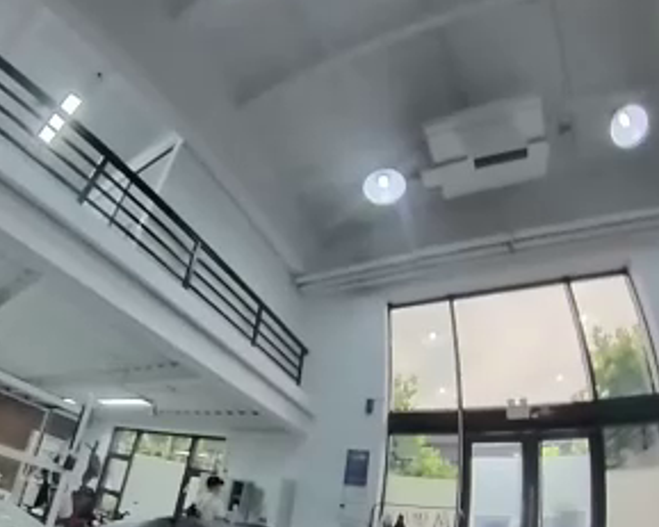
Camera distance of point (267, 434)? 478.0cm
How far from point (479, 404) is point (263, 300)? 319.2cm
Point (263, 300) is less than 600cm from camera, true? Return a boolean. true
